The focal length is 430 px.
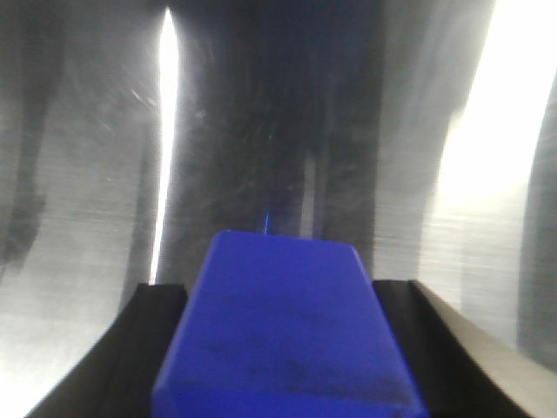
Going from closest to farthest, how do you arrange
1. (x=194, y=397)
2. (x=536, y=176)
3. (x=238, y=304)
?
1. (x=194, y=397)
2. (x=238, y=304)
3. (x=536, y=176)

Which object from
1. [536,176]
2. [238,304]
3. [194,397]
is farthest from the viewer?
[536,176]

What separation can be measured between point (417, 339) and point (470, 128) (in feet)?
0.54

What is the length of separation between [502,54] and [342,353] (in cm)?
20.7

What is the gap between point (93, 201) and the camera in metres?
0.23

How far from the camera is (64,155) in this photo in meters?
0.23

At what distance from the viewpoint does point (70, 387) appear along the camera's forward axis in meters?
0.07

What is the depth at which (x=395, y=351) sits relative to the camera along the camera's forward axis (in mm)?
76

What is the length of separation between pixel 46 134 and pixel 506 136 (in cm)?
23.9

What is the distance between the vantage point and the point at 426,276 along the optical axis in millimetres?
226

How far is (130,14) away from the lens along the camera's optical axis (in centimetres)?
22.9

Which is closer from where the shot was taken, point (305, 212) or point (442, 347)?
point (442, 347)

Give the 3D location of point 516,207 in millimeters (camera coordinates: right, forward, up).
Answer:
(122, 223, -7)

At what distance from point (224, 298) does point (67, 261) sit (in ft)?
0.57

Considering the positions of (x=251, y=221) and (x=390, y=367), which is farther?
(x=251, y=221)

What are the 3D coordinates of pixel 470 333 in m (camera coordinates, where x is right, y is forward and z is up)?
(0.039, 0.088, -0.028)

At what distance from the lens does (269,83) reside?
226 millimetres

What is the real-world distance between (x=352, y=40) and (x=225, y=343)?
0.626ft

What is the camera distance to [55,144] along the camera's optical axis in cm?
22.9

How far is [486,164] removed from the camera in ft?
0.74

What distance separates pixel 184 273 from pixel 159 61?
0.11m

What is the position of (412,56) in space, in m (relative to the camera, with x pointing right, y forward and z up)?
(0.069, 0.225, 0.072)

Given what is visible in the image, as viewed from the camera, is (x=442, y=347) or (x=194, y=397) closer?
(x=194, y=397)
